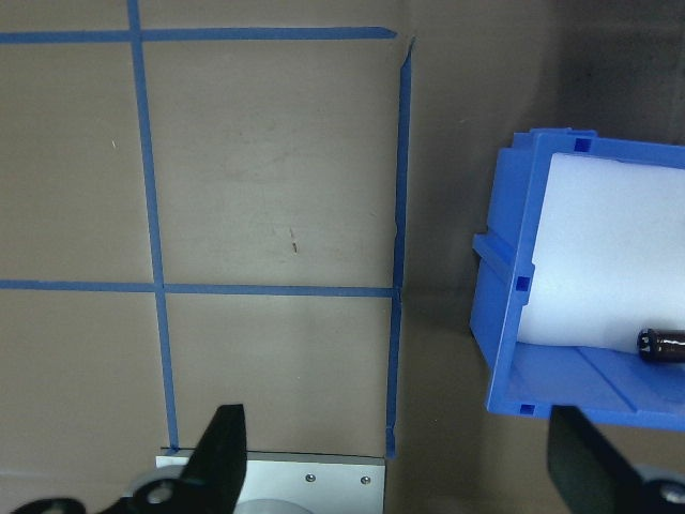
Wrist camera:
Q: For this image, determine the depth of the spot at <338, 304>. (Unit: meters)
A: 0.500
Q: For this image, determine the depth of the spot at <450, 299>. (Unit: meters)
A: 0.493
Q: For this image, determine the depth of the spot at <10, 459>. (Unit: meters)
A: 0.567
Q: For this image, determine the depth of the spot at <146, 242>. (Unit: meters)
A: 0.492
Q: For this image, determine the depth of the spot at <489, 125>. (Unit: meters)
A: 0.449
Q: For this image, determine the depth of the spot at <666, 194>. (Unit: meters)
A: 0.441
